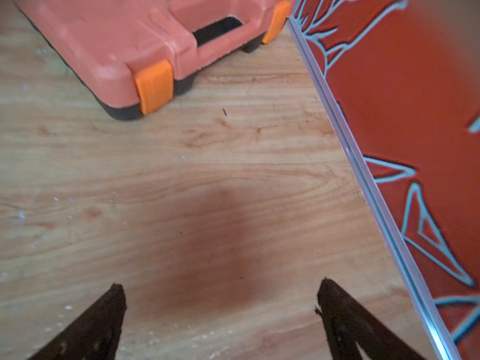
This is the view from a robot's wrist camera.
- What distance lies between the orange case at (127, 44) and the tips of the gripper? Report lengths in inches. Round it.
- 7 inches
